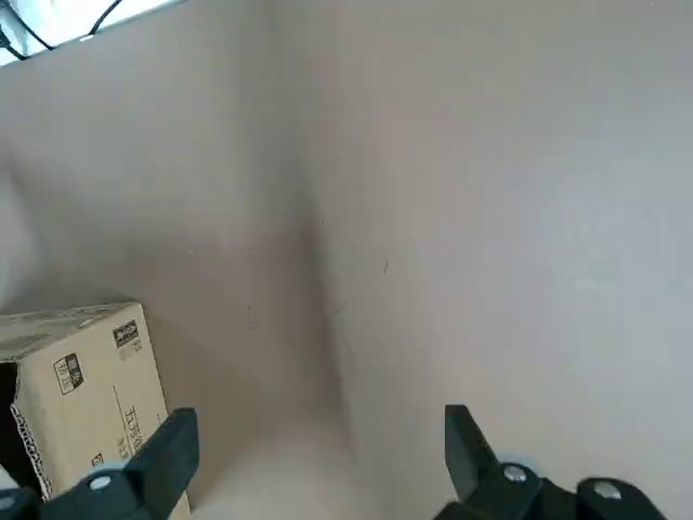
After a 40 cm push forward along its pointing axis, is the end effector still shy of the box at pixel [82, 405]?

no

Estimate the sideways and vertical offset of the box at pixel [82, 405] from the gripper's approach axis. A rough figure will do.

left: 28 cm / down: 13 cm

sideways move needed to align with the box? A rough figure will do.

left: 28 cm

